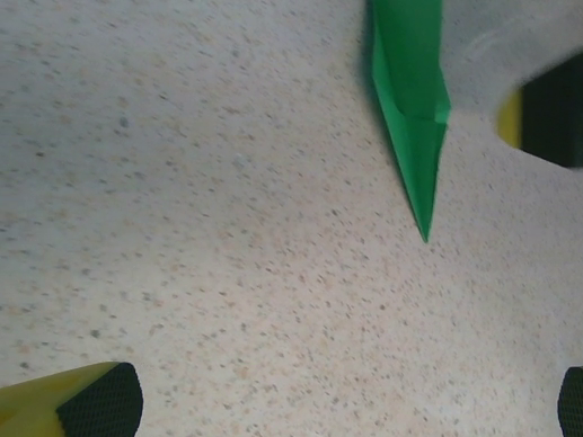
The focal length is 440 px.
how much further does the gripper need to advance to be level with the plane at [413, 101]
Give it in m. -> Still 0.276 meters.
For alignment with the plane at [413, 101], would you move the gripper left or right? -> Right for the plane at [413, 101].
